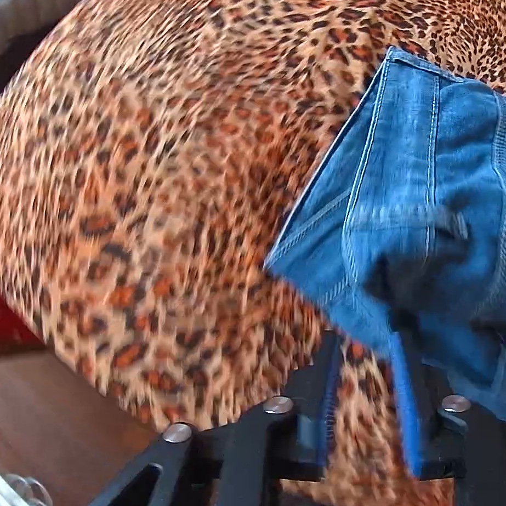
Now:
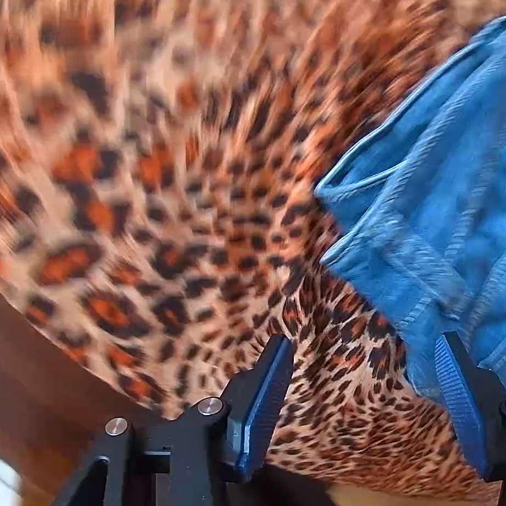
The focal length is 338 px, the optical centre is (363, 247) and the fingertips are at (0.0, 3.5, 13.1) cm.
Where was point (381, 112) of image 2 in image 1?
[289, 203]
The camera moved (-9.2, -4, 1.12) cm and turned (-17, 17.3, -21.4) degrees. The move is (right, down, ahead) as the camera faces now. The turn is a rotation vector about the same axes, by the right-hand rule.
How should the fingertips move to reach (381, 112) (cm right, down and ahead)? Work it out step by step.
Same point in image 1: (289, 203)
Lens distortion: small
Corrected for the turn = (289, 203) rotated by (17, -17.3, 21.4) degrees = (206, 30)
Disparity in x = 206 − 381 = -175 px
Pixels from centre = 206 − 363 = -157 px
Depth = (focal length × move right − pixels from centre × move ahead) / disparity = (338 × (-9.2) − (-157) × 1.12) / (-175) = (-3109.6 − (-175.84)) / (-175) = -2933.76 / (-175) = 16.8 cm
Right of the camera ≈ 0.9 cm
Down from the camera ≈ -7.1 cm
Offset = (right, down, depth) − fingertips = (0.9, -7.1, 16.8) − (0.0, 3.5, 13.1) = (0.9, -10.6, 3.7) cm
If I closed now, would that point be between the fingertips? no
